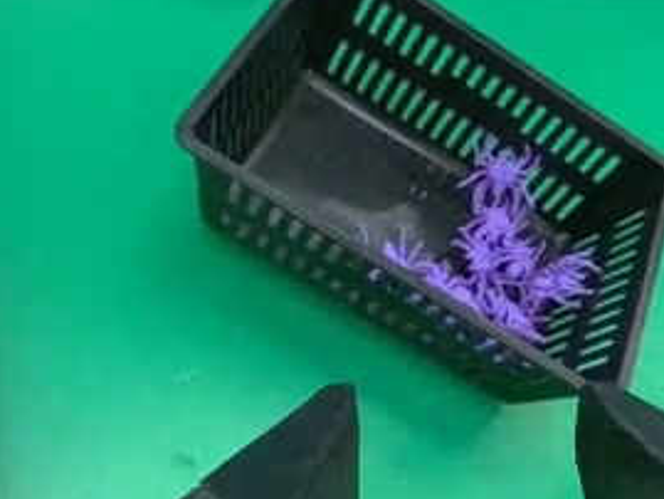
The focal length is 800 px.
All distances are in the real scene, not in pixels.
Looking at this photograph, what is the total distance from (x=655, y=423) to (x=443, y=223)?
221 mm

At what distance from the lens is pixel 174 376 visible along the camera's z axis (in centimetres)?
24.2

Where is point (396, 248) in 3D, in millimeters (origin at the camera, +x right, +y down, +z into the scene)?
(24, 0, 293)

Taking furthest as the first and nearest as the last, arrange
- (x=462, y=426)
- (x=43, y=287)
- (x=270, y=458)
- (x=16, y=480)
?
(x=462, y=426), (x=43, y=287), (x=16, y=480), (x=270, y=458)

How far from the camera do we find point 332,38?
11.83 inches

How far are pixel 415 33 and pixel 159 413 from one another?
0.160 meters

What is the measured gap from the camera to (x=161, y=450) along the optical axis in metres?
0.230

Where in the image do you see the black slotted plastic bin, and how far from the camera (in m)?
[267, 114], 0.292 m

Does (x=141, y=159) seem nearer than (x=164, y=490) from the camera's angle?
No

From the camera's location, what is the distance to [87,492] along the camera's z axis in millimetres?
218

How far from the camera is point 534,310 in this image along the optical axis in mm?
293

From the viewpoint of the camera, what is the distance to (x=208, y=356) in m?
0.249

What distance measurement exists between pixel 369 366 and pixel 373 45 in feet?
0.387

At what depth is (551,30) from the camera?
39.8 centimetres

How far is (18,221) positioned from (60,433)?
6.7cm

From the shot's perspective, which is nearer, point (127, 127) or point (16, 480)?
point (16, 480)

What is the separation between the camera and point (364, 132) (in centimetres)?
31.5

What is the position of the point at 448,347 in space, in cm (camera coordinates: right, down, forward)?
(3.9, 3.2, 26.0)
